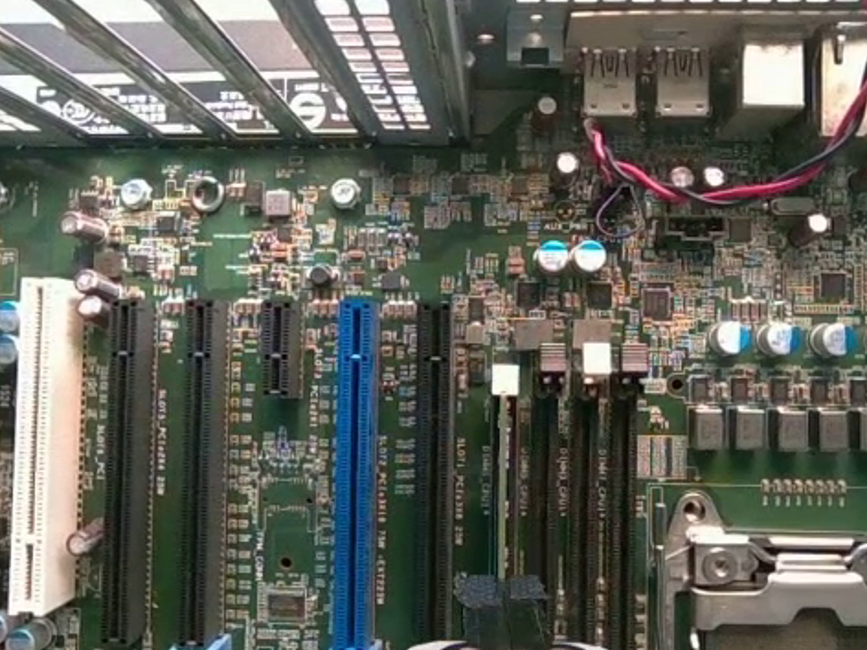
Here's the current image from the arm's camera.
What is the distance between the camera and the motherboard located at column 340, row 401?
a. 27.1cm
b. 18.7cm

b.

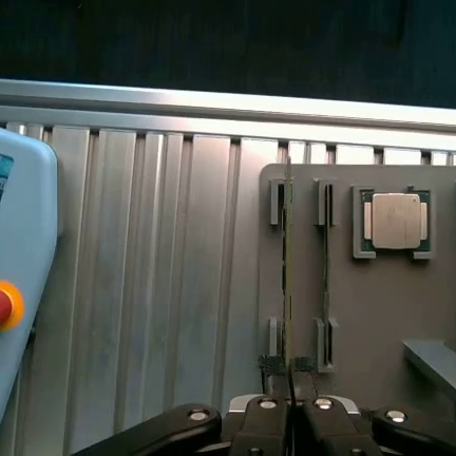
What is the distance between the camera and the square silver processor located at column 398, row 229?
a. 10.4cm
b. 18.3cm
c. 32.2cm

c.

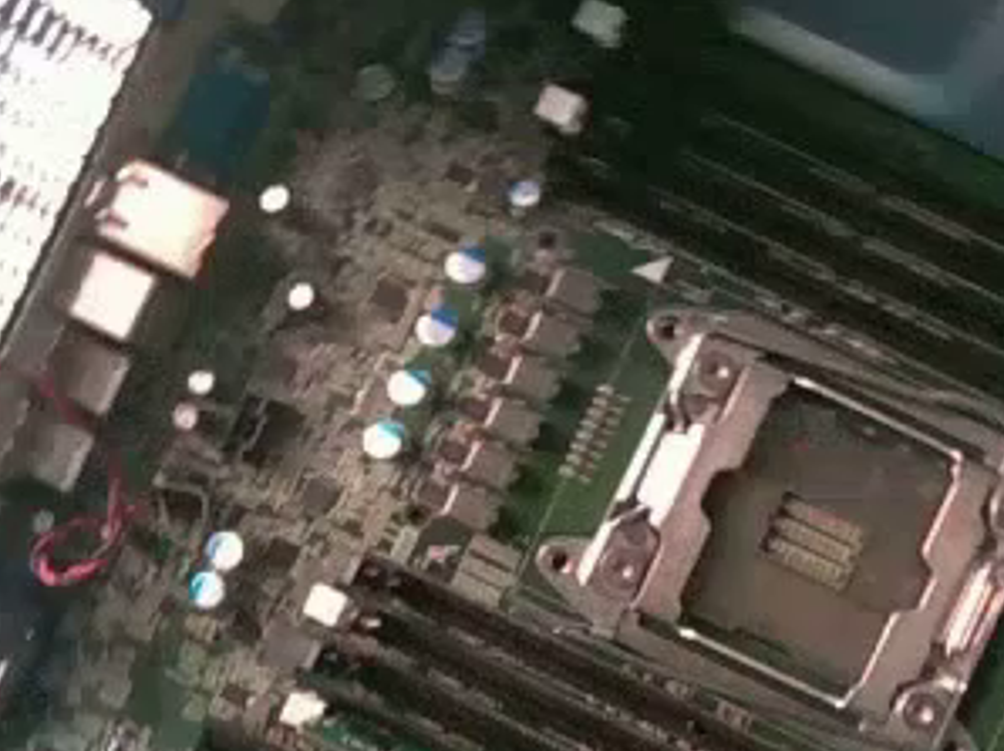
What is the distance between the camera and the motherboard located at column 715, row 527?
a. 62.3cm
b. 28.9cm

b.

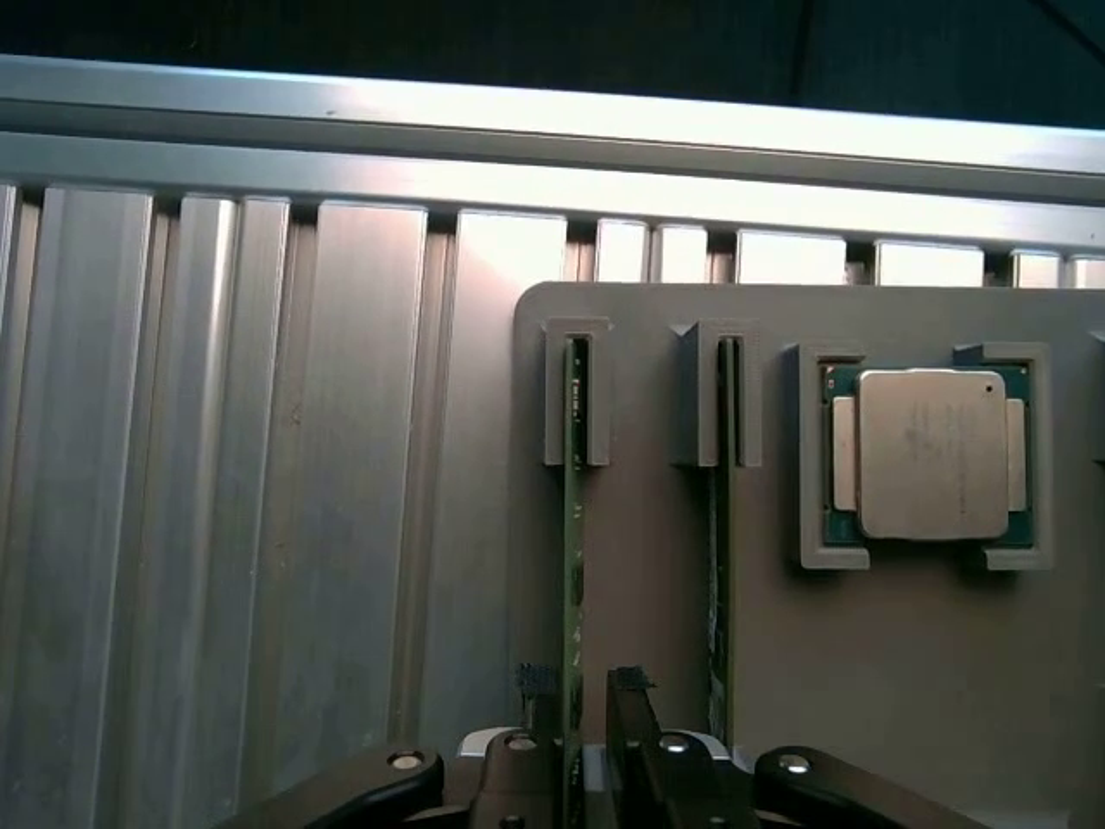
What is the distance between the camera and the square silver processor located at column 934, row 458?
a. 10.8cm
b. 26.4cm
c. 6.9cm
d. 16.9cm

d.

